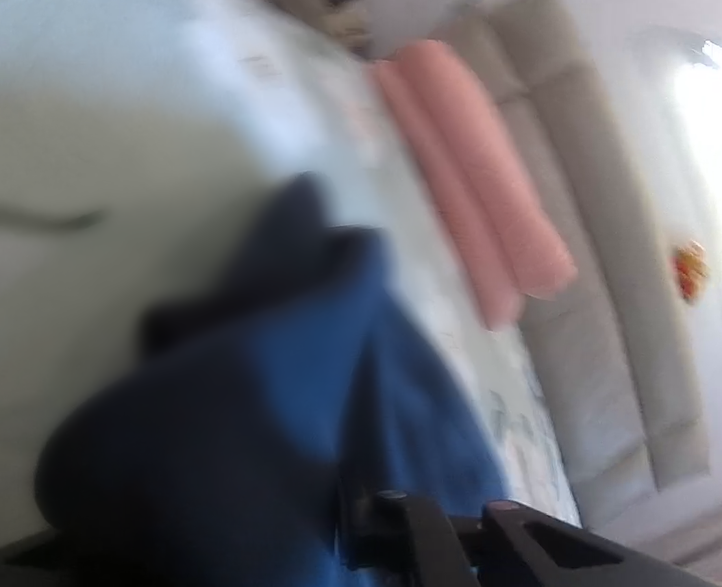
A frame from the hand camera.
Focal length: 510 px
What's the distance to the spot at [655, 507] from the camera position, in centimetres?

188 cm.

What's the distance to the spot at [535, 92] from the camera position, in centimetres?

141 cm.

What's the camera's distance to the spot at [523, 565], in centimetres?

7 cm.

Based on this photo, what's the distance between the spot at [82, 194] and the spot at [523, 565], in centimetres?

17 cm.

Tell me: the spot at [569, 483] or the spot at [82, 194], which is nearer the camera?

The spot at [82, 194].

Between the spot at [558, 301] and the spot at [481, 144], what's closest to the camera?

The spot at [481, 144].

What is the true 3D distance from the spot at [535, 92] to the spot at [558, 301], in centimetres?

64 cm.

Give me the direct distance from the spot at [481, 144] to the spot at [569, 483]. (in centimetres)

132 cm.

